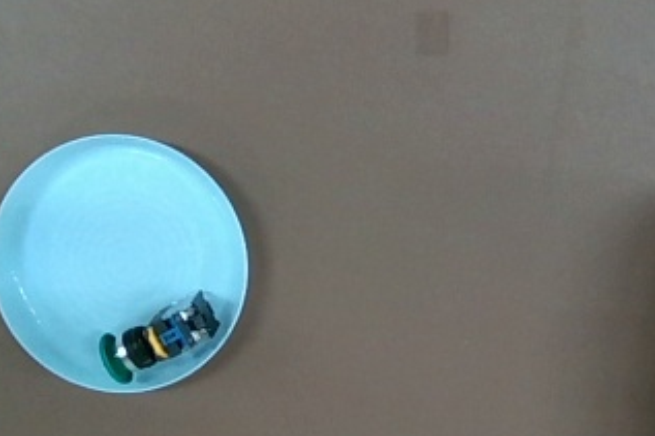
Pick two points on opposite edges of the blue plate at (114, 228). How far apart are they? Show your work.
True size ≈ 18.2 cm
Edge pixels: (118, 135), (118, 391)
Size in the image = 391 - 135 = 256 px
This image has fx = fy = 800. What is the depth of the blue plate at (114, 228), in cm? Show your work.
Depth = focal length * true size / size in the image = 800 * 18.2 / 256 = 56.9 cm
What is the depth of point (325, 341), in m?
0.58
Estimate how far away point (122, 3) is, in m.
0.56
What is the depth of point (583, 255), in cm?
56.6
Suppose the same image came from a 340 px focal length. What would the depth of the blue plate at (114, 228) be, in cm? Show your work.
Depth = focal length * true size / size in the image = 340 * 18.2 / 256 = 24.2 cm
